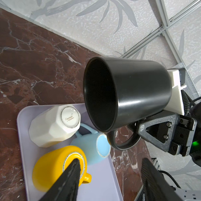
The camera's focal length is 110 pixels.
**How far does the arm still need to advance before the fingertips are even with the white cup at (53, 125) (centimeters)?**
about 12.0 cm

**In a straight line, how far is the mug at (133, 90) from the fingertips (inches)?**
about 2.6 in

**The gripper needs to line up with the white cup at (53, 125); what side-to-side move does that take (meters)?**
left: 0.112 m

